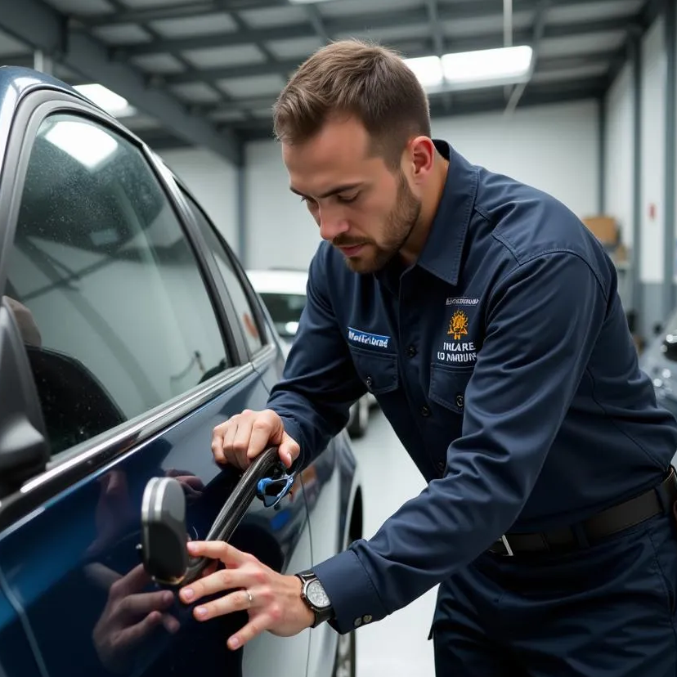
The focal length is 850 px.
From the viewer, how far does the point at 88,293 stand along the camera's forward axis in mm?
1197

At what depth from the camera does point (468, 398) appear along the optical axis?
1.25 meters

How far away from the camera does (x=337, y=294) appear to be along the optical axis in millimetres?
1662

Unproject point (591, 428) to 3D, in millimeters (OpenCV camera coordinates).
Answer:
(422, 151, 1417)

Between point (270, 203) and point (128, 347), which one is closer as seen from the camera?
point (128, 347)

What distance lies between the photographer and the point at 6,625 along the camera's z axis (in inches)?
26.1

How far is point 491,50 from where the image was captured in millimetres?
11212

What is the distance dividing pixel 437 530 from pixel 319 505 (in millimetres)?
613

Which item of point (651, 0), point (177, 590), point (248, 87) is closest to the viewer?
point (177, 590)

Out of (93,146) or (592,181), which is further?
(592,181)

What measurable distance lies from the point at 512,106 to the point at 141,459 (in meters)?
14.0

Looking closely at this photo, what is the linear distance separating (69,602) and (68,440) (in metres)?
0.22

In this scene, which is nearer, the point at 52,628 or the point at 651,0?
the point at 52,628

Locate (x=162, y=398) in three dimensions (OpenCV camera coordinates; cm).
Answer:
(-27, 9, 131)

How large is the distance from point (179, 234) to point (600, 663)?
1135 millimetres

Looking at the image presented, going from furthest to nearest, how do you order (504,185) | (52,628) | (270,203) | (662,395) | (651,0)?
1. (270,203)
2. (651,0)
3. (662,395)
4. (504,185)
5. (52,628)

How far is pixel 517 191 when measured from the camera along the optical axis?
144 cm

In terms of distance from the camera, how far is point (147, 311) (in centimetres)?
145

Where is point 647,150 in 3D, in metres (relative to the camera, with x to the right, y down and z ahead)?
(3.79, -2.31, 10.57)

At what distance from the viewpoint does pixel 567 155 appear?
14.2 metres

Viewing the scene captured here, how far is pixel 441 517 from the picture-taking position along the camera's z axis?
116cm

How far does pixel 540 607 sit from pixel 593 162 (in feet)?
44.8

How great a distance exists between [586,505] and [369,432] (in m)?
6.18
